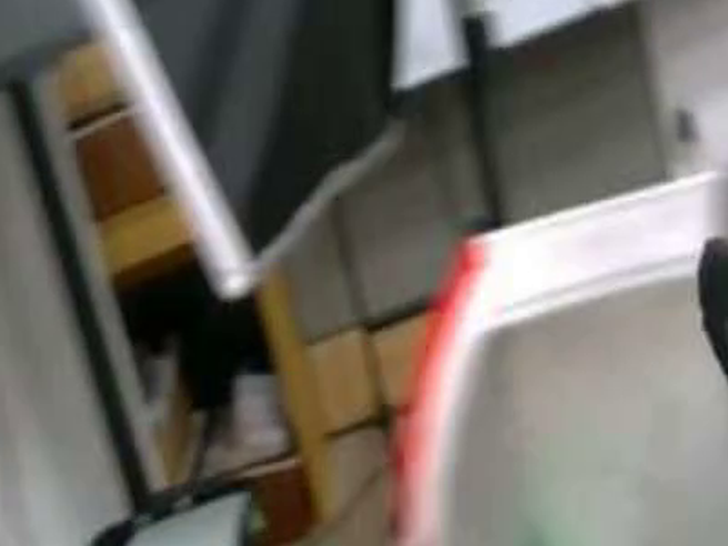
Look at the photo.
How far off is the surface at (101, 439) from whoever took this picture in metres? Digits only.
1.29
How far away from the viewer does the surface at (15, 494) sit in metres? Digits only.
1.06
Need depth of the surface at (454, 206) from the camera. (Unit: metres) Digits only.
2.76
